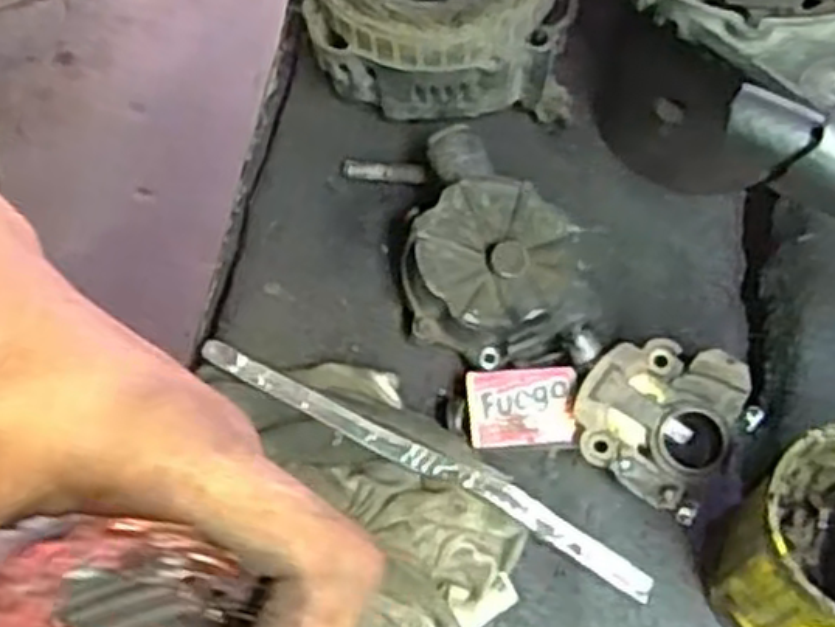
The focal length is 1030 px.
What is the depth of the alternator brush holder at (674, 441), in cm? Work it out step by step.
Edges: (676, 342), (676, 520)
Real span: about 8.3 cm
Span in pixels = 520 - 342 = 178 px
Distance = focal length * real span / span in pixels = 1030 * 8.3 / 178 = 48.0 cm
